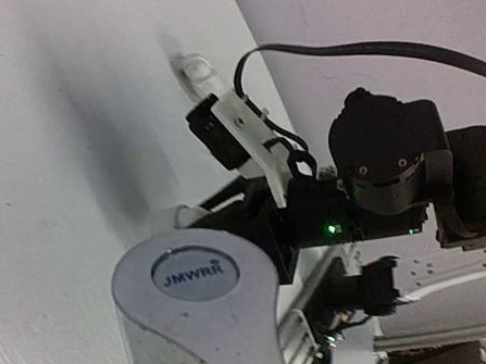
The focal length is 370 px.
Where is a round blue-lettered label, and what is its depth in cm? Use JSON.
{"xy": [188, 273], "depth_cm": 7.6}
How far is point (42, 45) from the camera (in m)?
0.320
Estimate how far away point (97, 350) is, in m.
0.287
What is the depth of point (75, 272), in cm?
29.4
